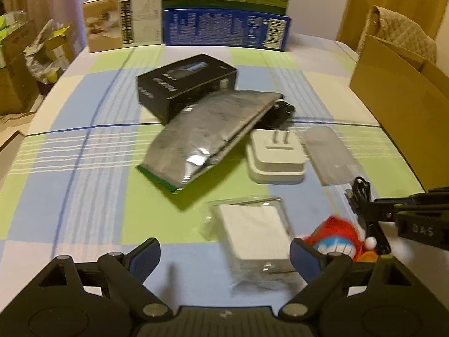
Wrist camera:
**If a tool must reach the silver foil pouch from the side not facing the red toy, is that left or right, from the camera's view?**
left

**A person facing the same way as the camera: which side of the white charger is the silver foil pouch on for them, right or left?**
left

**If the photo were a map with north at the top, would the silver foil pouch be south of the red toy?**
no

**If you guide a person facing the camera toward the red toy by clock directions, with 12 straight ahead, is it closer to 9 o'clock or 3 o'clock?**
9 o'clock

